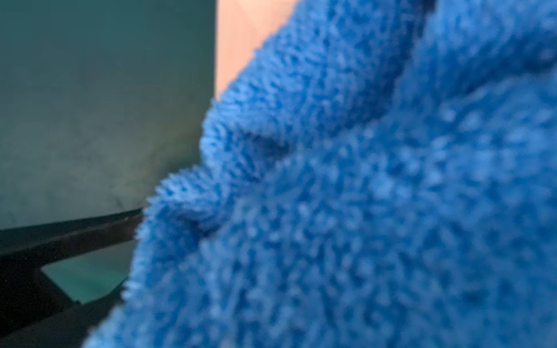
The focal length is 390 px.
[INFO] pixel (6, 192) or pixel (257, 100) nearer camera: Pixel (257, 100).
[INFO] farther from lens, pixel (251, 81) or pixel (200, 2): Pixel (200, 2).
[INFO] viewer distance to pixel (42, 78): 19.3 cm.
[INFO] spatial distance pixel (42, 78) to pixel (6, 192): 6.7 cm.
[INFO] estimated depth of pixel (93, 11): 17.5 cm.
[INFO] pixel (336, 72) depth from viewpoint: 6.1 cm.
